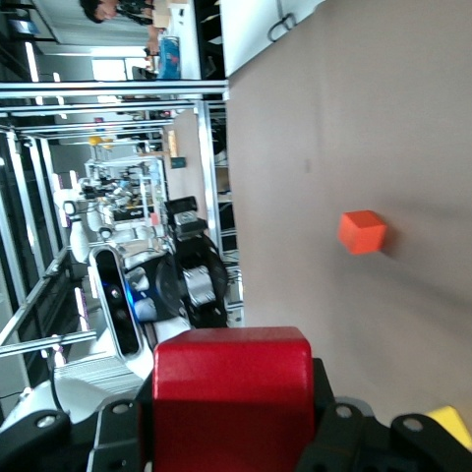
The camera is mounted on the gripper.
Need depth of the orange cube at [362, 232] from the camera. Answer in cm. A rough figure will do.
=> 57 centimetres
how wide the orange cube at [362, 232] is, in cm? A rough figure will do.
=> 8 centimetres
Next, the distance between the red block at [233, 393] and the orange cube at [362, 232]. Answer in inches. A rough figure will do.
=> 19 inches
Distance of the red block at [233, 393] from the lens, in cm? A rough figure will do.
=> 12 centimetres
